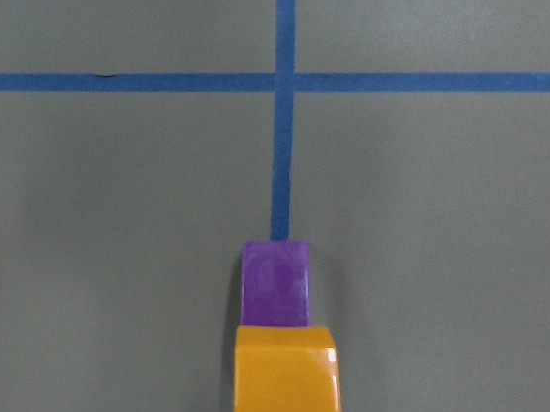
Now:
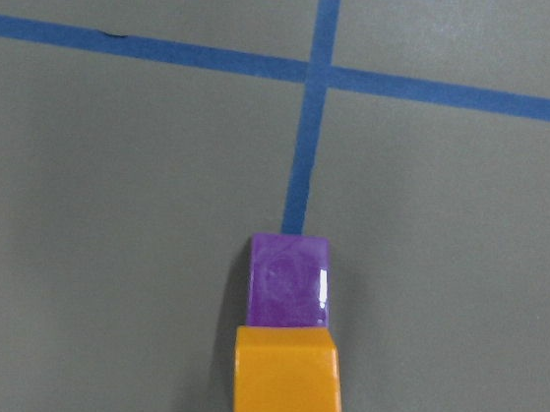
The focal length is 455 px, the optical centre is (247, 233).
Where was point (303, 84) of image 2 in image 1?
[273, 92]
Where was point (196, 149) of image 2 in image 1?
[188, 163]
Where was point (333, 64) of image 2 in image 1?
[296, 71]
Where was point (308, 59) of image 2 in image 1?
[274, 70]
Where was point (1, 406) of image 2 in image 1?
[53, 406]
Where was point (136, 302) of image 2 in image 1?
[154, 302]
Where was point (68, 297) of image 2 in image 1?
[96, 305]
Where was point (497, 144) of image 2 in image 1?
[453, 119]
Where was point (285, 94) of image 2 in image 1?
[258, 104]
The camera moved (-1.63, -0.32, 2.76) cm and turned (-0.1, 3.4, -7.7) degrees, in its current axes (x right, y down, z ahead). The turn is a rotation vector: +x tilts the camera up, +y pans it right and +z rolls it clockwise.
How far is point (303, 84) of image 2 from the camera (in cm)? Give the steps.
Match in image 1: (273, 92)
Lens distortion: small
Without the rotation = (273, 92) rotated by (0.1, -3.4, 7.7) degrees = (265, 94)
Shift in x = 265 − 303 = -38 px
Pixels from centre = 265 − 247 = 18 px
Depth = (focal length × move right − pixels from centre × move ahead) / shift = (455 × (-1.63) − 18 × 2.76) / (-38) = (-741.65 − 49.68) / (-38) = -791.33 / (-38) = 20.8 cm
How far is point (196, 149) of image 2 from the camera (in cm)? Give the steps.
Match in image 1: (188, 163)
Lens distortion: small
Without the rotation = (188, 163) rotated by (0.1, -3.4, 7.7) degrees = (170, 152)
Shift in x = 170 − 196 = -26 px
Pixels from centre = 170 − 247 = -77 px
Depth = (focal length × move right − pixels from centre × move ahead) / shift = (455 × (-1.63) − (-77) × 2.76) / (-26) = (-741.65 − (-212.52)) / (-26) = -529.13 / (-26) = 20.4 cm
